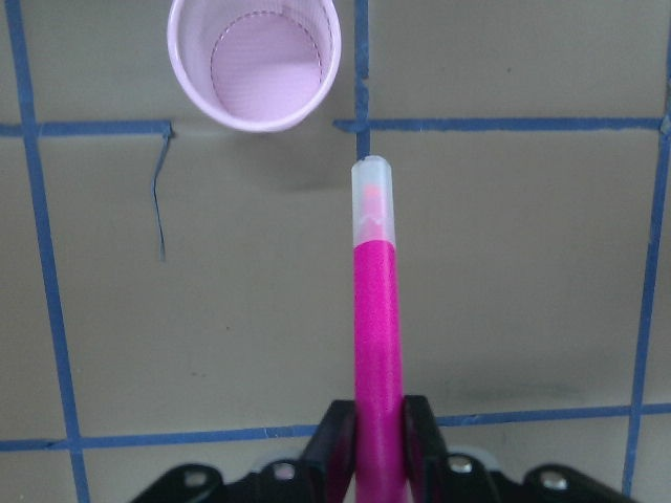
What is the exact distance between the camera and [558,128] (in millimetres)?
373

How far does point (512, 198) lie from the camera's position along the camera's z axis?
38.2cm

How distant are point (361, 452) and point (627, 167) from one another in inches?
13.68

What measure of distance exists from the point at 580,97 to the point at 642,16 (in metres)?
0.073

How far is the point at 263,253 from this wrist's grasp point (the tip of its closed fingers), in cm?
23.5

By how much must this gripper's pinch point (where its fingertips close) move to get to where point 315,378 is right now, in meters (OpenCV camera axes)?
(-0.030, 0.047, 0.241)

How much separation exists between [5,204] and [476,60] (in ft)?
1.187

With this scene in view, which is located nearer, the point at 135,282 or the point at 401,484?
the point at 401,484

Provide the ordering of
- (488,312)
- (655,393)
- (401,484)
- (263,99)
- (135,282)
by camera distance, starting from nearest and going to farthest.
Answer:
(401,484), (263,99), (135,282), (488,312), (655,393)

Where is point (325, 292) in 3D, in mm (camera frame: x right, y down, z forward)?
(-10, 33, 387)

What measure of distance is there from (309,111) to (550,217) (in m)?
0.226

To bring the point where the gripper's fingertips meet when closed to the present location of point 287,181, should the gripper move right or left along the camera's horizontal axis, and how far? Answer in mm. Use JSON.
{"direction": "left", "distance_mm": 49}

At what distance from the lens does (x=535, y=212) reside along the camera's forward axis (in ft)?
1.266

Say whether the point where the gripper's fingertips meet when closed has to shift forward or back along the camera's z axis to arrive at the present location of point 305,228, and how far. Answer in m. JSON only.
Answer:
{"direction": "forward", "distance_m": 0.215}

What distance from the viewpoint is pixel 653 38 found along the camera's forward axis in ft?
1.195

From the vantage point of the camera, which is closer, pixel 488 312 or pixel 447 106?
pixel 447 106

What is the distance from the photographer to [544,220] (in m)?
0.388

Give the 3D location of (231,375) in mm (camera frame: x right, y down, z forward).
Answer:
(-86, 101, 396)

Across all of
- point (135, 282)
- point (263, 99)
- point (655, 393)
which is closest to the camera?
point (263, 99)

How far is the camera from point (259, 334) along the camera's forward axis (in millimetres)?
390

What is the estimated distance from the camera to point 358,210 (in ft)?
0.609

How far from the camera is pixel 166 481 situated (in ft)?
0.333

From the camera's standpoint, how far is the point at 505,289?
39.7 cm

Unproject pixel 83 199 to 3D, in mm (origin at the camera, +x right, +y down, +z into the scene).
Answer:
(-188, -38, 359)

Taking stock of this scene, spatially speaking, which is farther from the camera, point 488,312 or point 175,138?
point 488,312

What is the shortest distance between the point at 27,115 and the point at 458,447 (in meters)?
0.419

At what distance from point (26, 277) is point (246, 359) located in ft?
0.583
